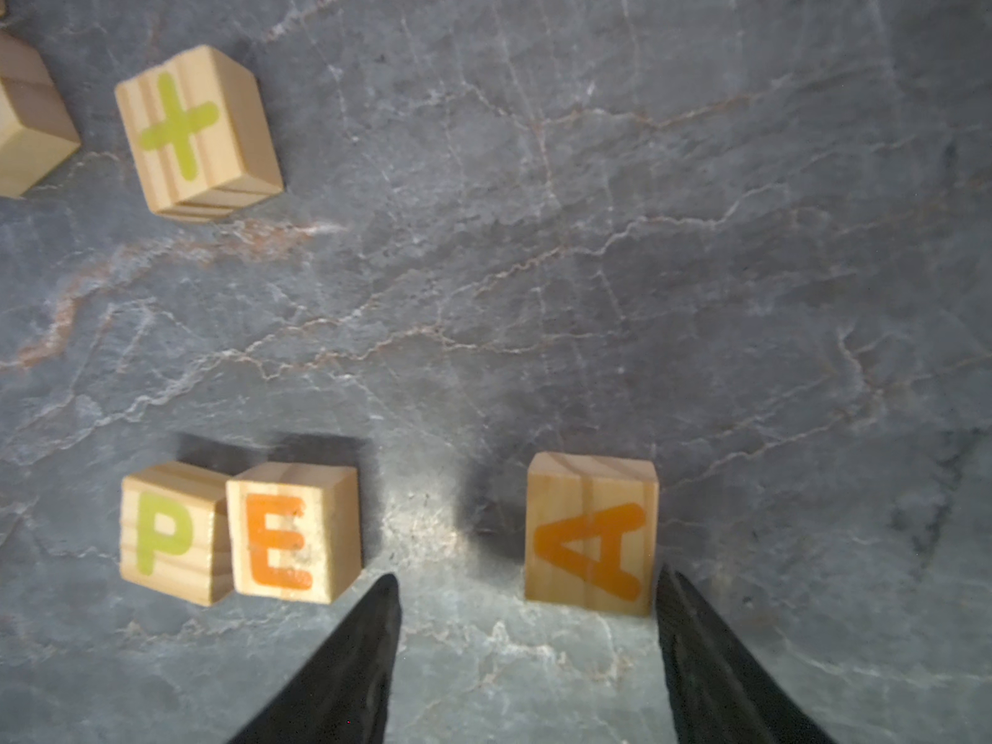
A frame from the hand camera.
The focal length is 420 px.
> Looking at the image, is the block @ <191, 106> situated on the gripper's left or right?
left
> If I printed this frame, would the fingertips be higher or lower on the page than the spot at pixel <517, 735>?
higher
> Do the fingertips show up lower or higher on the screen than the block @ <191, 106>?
lower
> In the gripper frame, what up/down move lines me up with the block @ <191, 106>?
95 mm up
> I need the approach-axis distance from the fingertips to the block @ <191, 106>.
52 mm
